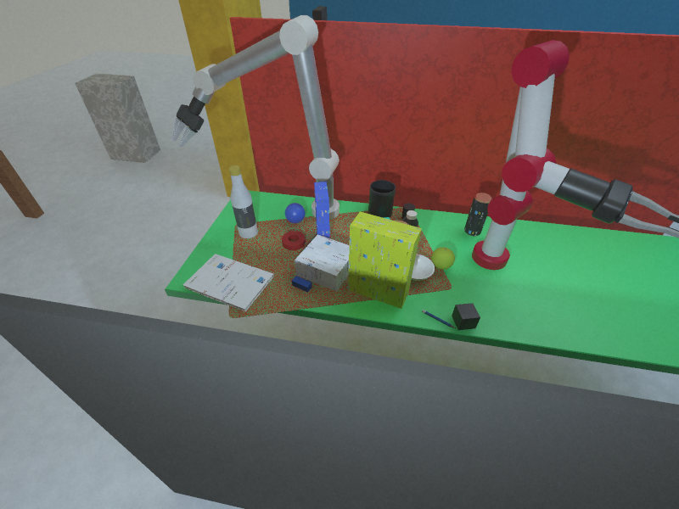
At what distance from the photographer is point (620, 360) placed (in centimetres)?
82.1

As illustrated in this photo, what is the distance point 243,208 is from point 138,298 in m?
1.103

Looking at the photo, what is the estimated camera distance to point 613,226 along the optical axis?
1383mm

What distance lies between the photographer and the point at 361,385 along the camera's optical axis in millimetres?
466

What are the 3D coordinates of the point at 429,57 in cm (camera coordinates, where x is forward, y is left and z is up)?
(111.4, -28.0, 61.7)

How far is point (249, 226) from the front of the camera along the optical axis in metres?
1.096

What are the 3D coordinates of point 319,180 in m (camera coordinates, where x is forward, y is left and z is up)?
(1.102, 0.062, 0.230)

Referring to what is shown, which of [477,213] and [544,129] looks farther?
[477,213]

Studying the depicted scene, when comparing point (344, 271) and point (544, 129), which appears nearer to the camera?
point (544, 129)

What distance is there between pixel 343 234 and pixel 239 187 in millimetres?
347

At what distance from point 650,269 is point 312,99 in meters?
1.079

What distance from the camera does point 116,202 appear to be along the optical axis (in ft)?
7.928

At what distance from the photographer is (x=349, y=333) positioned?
64.72 inches

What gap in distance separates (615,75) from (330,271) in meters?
1.029

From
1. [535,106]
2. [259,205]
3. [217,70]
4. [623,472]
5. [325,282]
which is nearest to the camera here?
[623,472]

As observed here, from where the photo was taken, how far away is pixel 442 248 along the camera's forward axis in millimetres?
1007

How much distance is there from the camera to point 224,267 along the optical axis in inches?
39.90
